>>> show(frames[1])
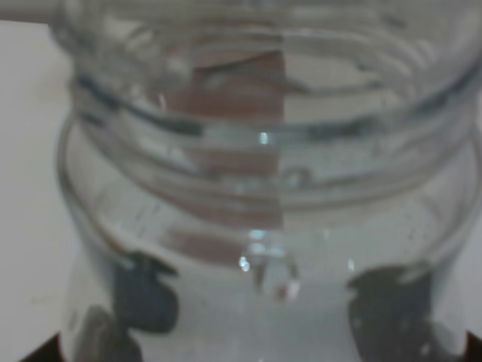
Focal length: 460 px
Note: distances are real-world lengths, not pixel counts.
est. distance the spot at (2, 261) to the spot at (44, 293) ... 32 mm
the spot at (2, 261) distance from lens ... 217 mm
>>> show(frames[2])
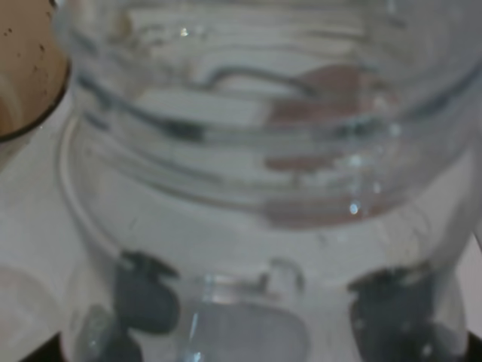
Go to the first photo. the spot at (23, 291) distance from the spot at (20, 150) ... 98 mm
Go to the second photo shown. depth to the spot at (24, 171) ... 241 mm
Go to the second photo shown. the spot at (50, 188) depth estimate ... 241 mm
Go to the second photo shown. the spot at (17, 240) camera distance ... 232 mm
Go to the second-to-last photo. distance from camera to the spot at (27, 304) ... 200 mm
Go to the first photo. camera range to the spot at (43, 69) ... 324 mm
